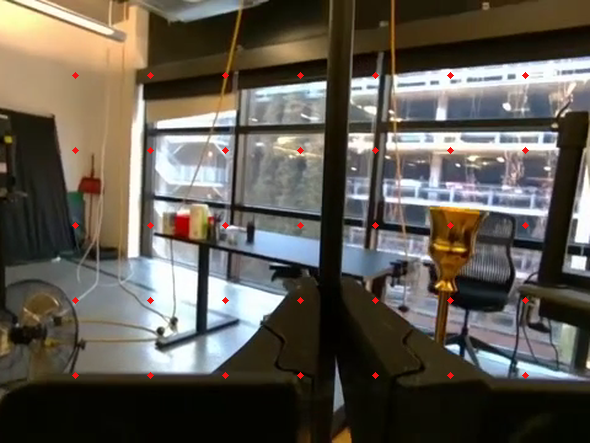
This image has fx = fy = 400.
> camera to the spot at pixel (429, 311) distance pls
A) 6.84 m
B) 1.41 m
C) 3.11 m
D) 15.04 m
C) 3.11 m
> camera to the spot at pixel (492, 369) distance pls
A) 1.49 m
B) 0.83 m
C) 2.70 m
C) 2.70 m
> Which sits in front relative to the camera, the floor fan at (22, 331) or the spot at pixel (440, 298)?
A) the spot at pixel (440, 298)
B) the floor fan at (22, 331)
A) the spot at pixel (440, 298)
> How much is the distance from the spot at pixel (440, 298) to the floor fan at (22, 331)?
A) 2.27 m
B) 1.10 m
A) 2.27 m
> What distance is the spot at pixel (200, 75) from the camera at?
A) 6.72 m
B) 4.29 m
B) 4.29 m
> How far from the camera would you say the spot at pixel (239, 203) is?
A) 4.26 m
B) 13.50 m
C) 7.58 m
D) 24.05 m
A) 4.26 m
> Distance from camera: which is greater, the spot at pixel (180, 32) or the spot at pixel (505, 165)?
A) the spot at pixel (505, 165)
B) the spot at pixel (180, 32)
B) the spot at pixel (180, 32)
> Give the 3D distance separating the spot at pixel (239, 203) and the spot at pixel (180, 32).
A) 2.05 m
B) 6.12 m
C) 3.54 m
A) 2.05 m
